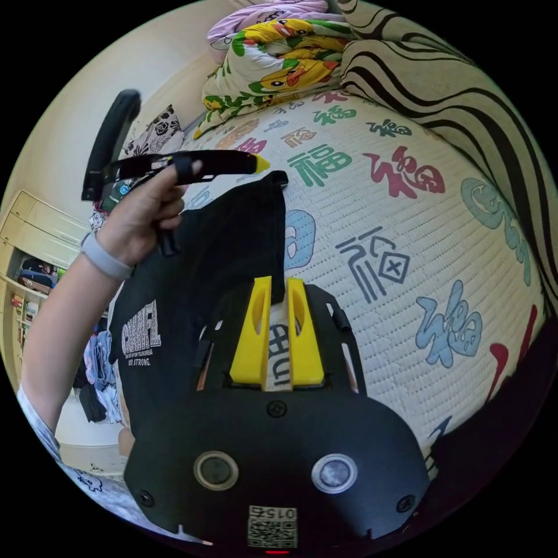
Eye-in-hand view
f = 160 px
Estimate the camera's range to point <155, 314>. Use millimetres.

about 307 mm

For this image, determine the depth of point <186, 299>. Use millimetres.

about 259 mm

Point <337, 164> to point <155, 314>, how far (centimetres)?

about 46.7 cm

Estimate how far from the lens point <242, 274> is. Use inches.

about 8.6 in

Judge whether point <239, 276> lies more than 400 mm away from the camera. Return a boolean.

false

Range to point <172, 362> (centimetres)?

about 24.6 cm

